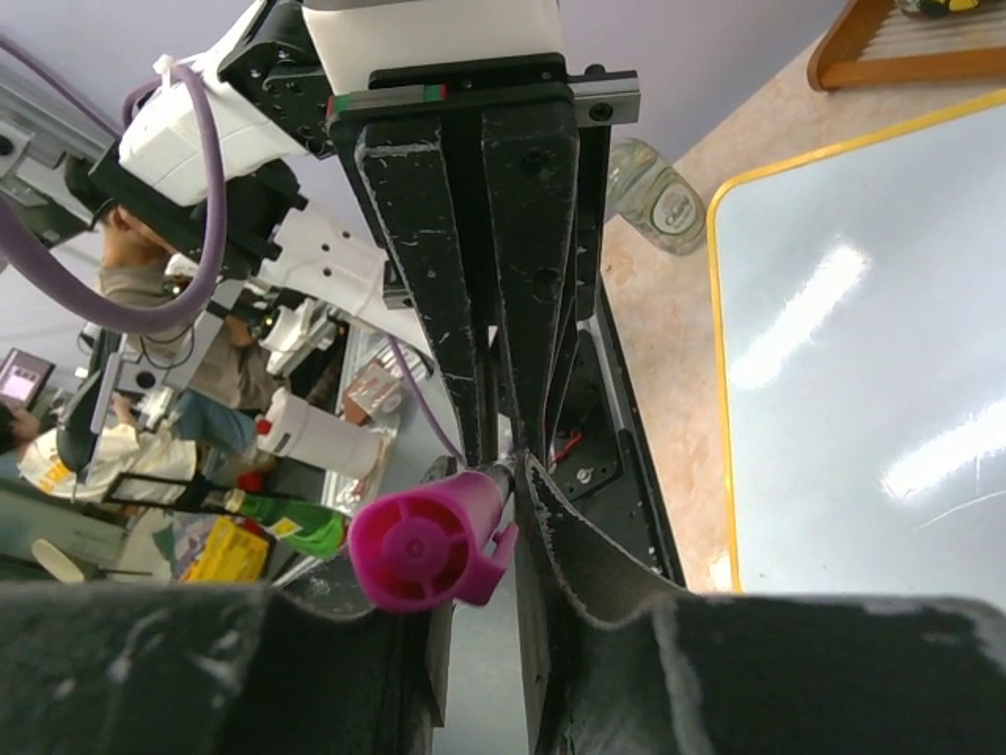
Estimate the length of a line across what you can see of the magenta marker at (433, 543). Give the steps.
Real size ≈ 1.2 cm
Edge pixels: (427, 485), (441, 604)
Size in pixels = √((441 - 427)² + (604 - 485)²) = 120 px
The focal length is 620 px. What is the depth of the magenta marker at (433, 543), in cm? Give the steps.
Depth = focal length · real size / size in pixels = 620 · 1.2 / 120 = 6.2 cm
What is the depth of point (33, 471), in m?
2.212
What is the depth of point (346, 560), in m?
0.083
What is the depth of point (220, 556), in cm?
277.4
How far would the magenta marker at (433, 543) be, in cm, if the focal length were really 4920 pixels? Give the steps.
Depth = focal length · real size / size in pixels = 4920 · 1.2 / 120 = 49.2 cm
